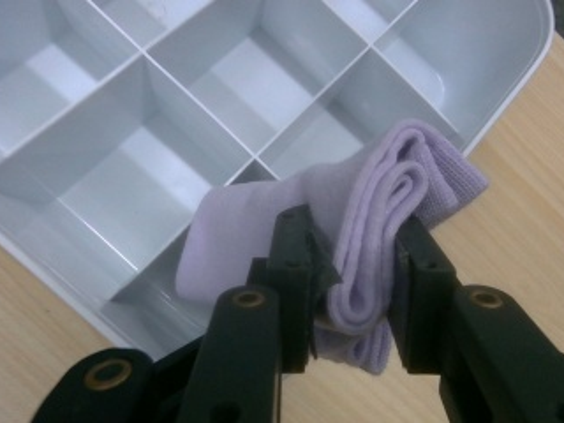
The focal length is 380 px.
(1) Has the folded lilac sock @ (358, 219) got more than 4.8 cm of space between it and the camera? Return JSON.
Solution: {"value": true}
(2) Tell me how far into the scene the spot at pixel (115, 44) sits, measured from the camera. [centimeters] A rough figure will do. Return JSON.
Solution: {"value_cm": 17}
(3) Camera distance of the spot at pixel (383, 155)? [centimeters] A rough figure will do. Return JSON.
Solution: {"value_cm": 9}
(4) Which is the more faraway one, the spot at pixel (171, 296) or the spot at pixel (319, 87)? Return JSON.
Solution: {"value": "spot at pixel (319, 87)"}
